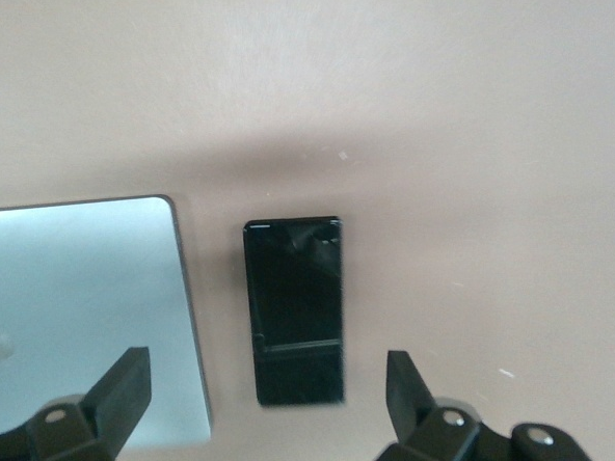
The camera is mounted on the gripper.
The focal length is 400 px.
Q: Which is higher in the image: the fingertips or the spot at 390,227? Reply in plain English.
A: The spot at 390,227 is higher in the image.
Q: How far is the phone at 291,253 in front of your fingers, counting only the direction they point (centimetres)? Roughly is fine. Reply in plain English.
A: Roughly 13 centimetres.
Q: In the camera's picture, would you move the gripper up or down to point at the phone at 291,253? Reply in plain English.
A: Direction: up.
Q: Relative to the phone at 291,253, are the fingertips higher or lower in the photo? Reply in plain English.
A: The fingertips are lower in the photo.
